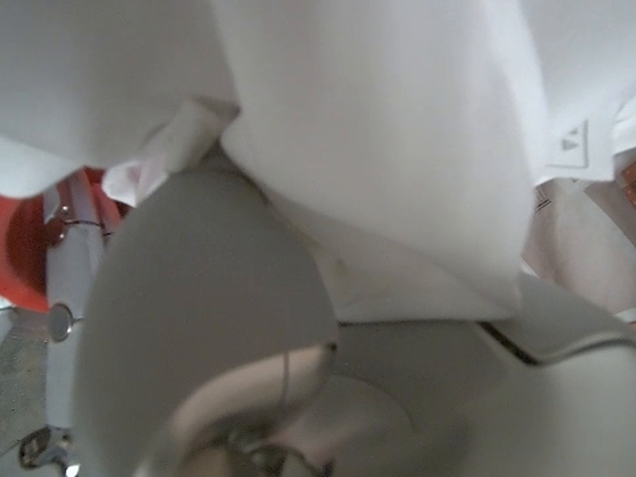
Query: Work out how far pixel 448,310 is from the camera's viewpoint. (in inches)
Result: Close to 2.6 inches.
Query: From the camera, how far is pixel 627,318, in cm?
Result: Around 48.1 centimetres.
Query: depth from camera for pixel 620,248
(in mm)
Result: 458 millimetres or so.
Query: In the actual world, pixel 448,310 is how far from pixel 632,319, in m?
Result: 0.643 metres or so.
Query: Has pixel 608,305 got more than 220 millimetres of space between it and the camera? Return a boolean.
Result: True
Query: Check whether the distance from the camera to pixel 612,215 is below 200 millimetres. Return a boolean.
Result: False
